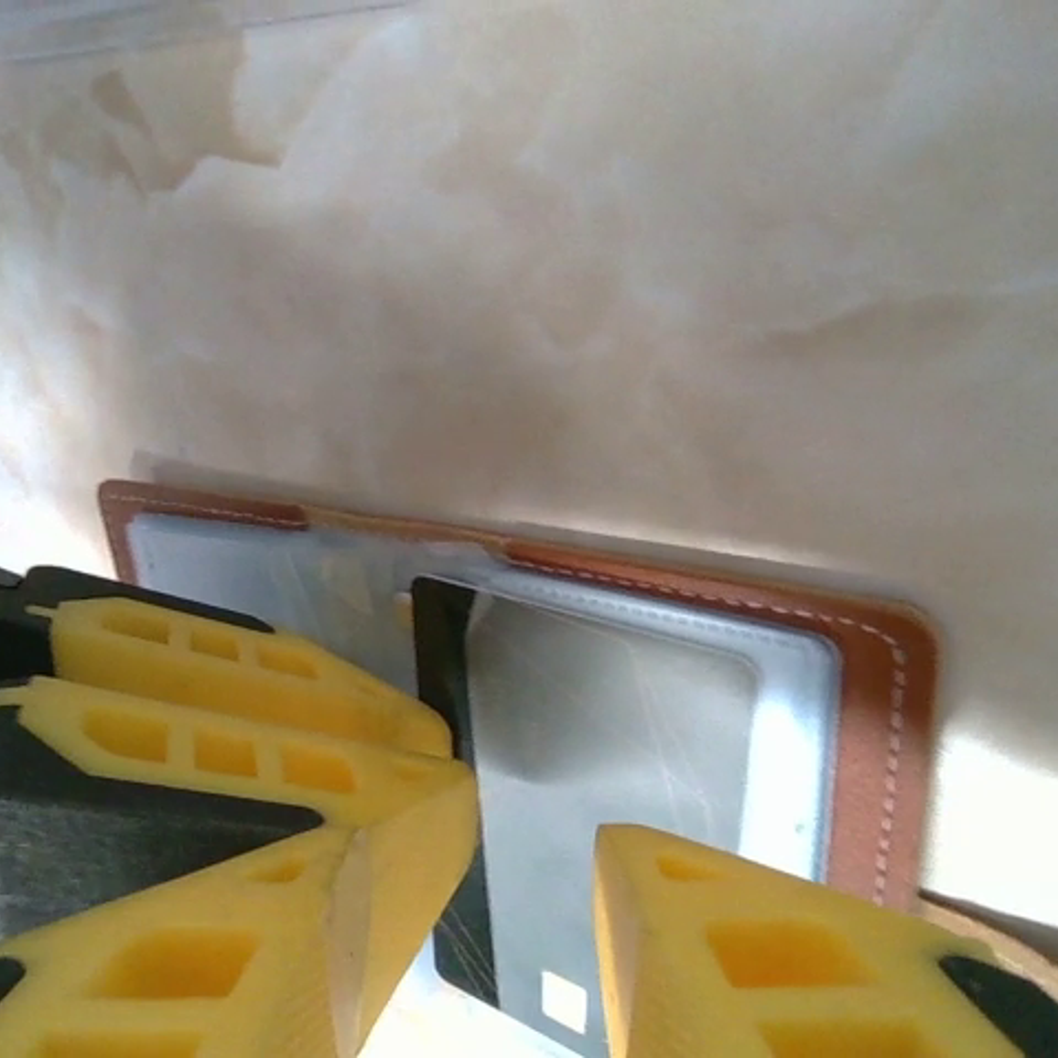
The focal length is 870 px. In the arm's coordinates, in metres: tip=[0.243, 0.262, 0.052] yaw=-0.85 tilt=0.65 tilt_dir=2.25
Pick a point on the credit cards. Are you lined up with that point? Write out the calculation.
Credit cards: pixel (622, 706)
Where the gripper would land if lowered vertically: (632, 713)
Offset right in the image ≈ -0.002 m
Offset up in the image ≈ 0.001 m
Image right, in the arm's axes = (cos(yaw), sin(yaw)) = (cos(-0.85), sin(-0.85)) = (0.660, -0.751)
Image up, in the arm's axes = (-sin(yaw), cos(yaw)) = (0.751, 0.660)
Move = offset right × image right + offset up × image up = -0.002 × (0.660, -0.751) + 0.001 × (0.751, 0.660) = (-0.001, 0.002) m
New position = tip + move = (0.243, 0.262) + (-0.001, 0.002) = (0.242, 0.264) m
Distance to move = √((-0.001)² + 0.002²) = 0.002 m
Lined up (within 0.02 m)? 0.002 < 0.02, so yes
